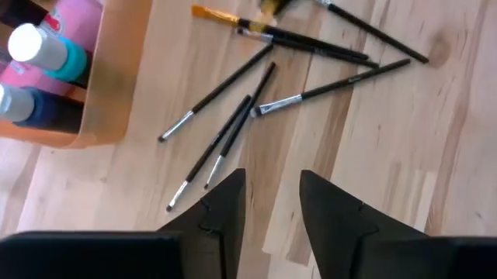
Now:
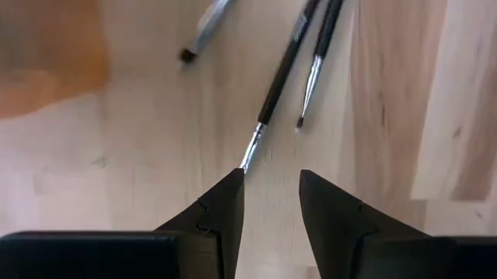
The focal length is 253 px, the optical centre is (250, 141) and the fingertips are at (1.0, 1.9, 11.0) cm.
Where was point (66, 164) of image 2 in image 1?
[87, 176]
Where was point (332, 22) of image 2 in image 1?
[231, 140]
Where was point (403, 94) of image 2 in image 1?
[264, 186]
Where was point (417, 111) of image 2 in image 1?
[270, 197]
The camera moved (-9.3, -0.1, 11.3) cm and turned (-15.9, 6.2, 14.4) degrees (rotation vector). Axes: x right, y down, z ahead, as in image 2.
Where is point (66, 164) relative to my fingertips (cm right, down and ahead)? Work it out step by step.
Same point in image 1: (87, 176)
Lens distortion: small, but there's too little parallax to triangulate reliably
Depth ≈ 14.5 cm
Right of the camera ≈ -10.7 cm
Down from the camera ≈ 1.3 cm
Offset = (right, down, depth) - fingertips = (-10.7, 1.3, 14.5) - (1.0, 1.9, 11.0) = (-11.7, -0.6, 3.5) cm
Would closing now pinch that exact spot? no
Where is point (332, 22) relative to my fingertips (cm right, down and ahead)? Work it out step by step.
Same point in image 1: (231, 140)
Lens distortion: small
Without the rotation = (231, 140) rotated by (15.9, -6.2, -14.4) degrees = (193, 77)
Parallax in x = 193 - 332 = -139 px
Pixels from centre = 193 - 250 = -57 px
Depth = (focal length * move right - pixels from centre * move ahead) / parallax = (253 * (-9.3) - (-57) * 11.3) / (-139) = (-2352.9 - (-644.1)) / (-139) = -1708.8 / (-139) = 12.3 cm
Right of the camera ≈ 4.1 cm
Down from the camera ≈ -5.9 cm
Offset = (right, down, depth) - fingertips = (4.1, -5.9, 12.3) - (1.0, 1.9, 11.0) = (3.1, -7.8, 1.3) cm
Would closing now pinch that exact spot? no
